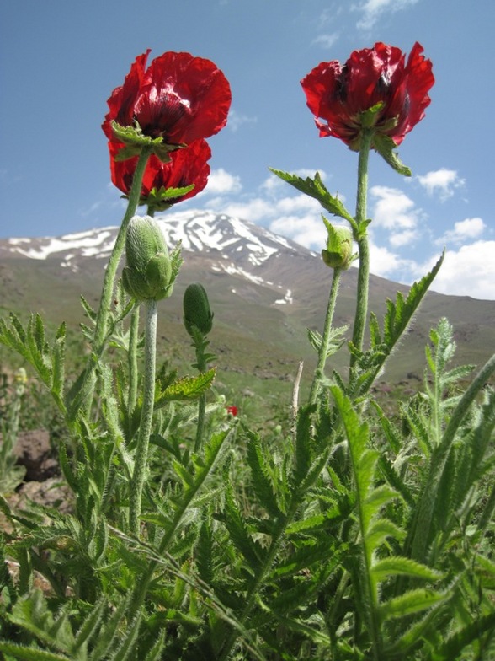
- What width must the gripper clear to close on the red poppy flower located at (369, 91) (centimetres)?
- roughly 11.1 centimeters
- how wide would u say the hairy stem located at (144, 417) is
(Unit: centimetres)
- roughly 0.7 centimeters
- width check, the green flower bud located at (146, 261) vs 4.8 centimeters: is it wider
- nope
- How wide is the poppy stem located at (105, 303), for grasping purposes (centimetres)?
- roughly 0.8 centimeters
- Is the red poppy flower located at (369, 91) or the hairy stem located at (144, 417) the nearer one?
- the hairy stem
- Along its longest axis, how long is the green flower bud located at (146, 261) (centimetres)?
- roughly 5.6 centimeters
